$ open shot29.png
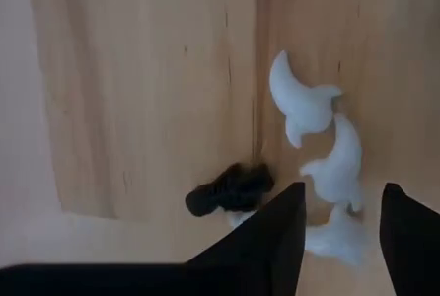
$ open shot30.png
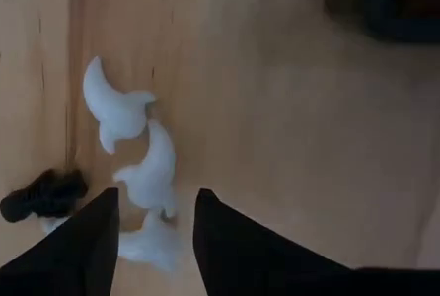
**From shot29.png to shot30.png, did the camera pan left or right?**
right

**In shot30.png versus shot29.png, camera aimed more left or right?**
right

